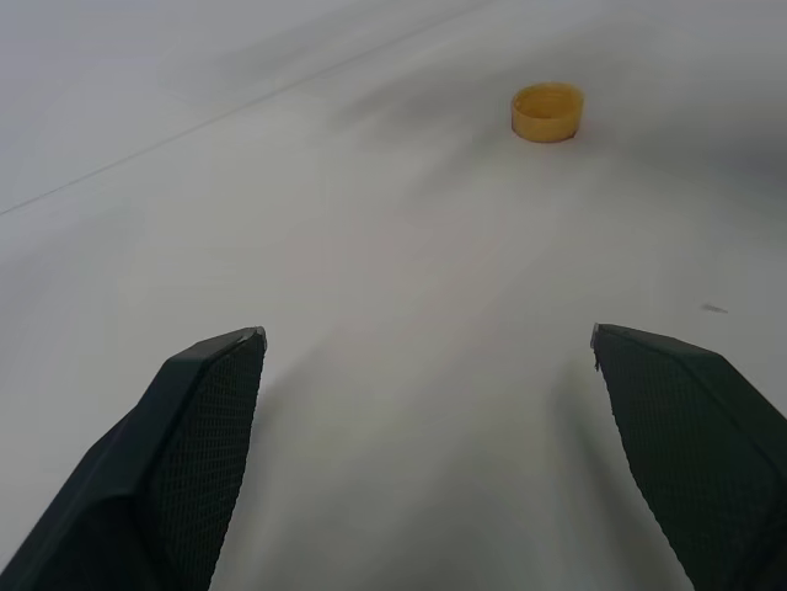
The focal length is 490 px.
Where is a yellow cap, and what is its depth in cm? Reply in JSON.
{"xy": [547, 112], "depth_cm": 21.0}
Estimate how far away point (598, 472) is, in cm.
10.5
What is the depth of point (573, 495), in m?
0.103
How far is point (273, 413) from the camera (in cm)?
11.9
